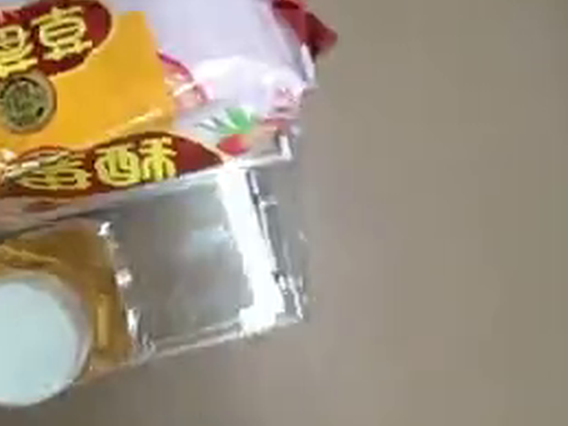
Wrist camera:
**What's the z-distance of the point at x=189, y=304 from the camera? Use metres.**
0.414 m

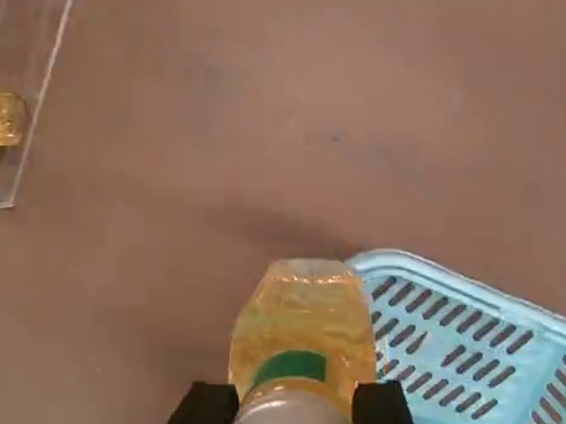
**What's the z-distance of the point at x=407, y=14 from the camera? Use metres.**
0.516 m

